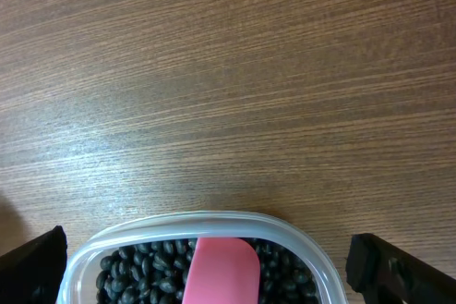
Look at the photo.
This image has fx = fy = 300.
In the end effector frame, what up/down move lines me up with the pink scoop? Roughly is fine. Answer in a sentence. -> Looking through the wrist camera, the vertical separation between the gripper's forward line and the pink scoop is 5 centimeters down.
By how much should the gripper move forward to bring its tips level with the pink scoop? Roughly is fine. Answer in a sentence. -> Measured along the approach axis, the fingertips are short of the pink scoop by 3 centimeters.
